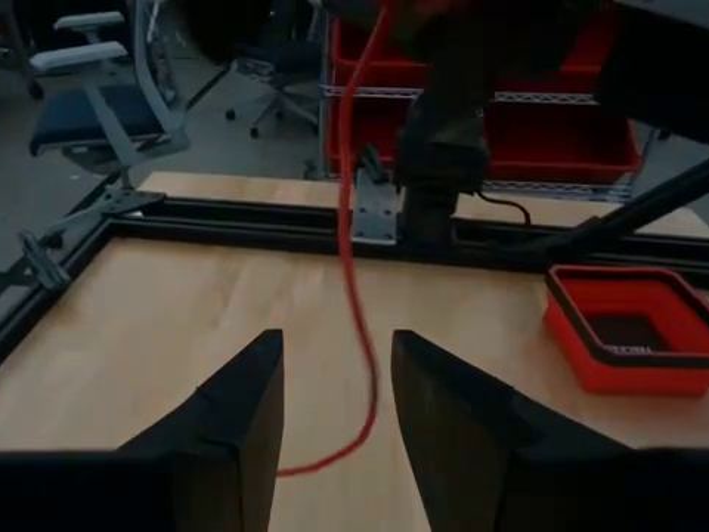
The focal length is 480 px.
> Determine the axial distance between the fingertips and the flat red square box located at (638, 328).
28.4 cm
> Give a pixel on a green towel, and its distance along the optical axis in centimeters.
I can't find the green towel in this picture.
